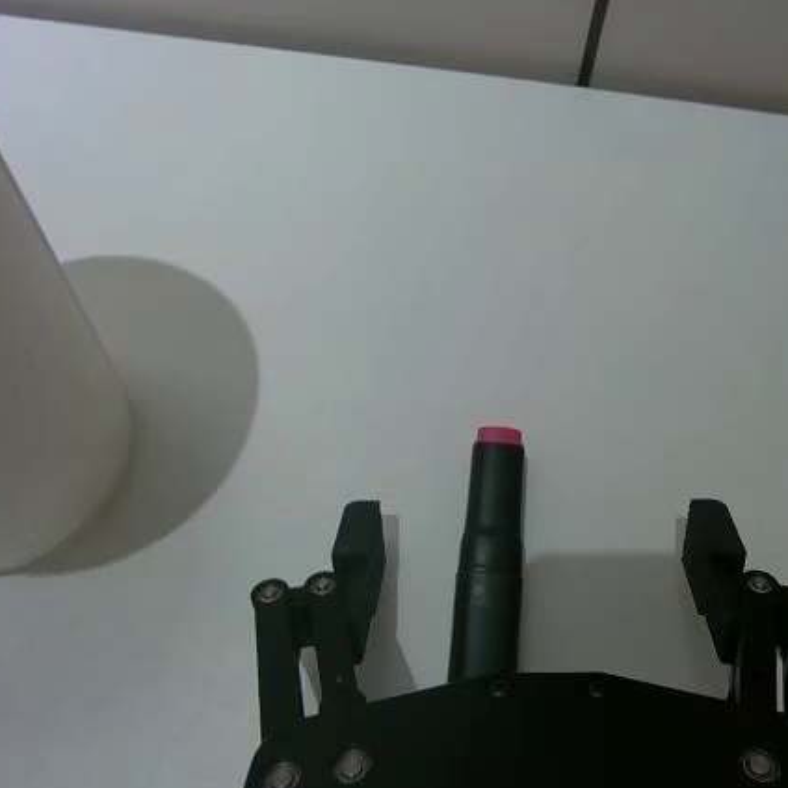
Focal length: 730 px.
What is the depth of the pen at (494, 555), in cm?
17.4
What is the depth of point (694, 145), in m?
0.261
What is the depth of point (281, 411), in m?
0.201
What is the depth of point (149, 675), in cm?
16.8
